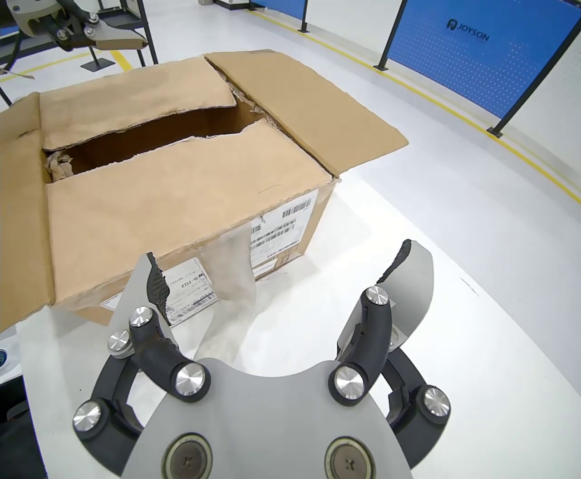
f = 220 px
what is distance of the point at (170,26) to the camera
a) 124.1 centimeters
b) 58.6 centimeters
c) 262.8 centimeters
c) 262.8 centimeters
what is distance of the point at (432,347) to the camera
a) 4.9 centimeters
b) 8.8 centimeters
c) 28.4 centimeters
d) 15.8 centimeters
c) 28.4 centimeters
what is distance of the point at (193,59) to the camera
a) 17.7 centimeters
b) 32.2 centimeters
b) 32.2 centimeters
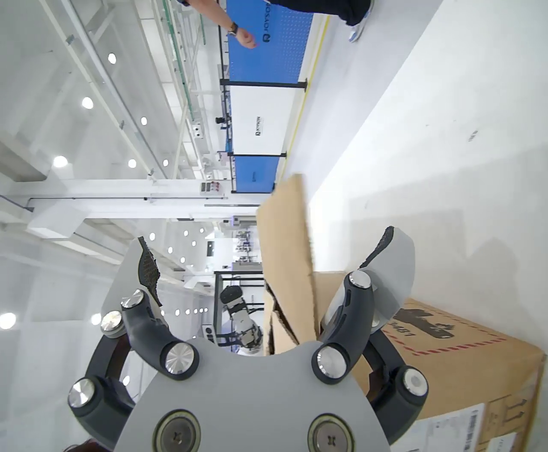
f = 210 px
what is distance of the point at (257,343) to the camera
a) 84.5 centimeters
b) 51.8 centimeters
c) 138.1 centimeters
b) 51.8 centimeters
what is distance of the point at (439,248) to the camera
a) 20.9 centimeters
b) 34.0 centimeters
a) 20.9 centimeters
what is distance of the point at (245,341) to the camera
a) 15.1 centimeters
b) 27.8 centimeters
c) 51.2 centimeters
c) 51.2 centimeters
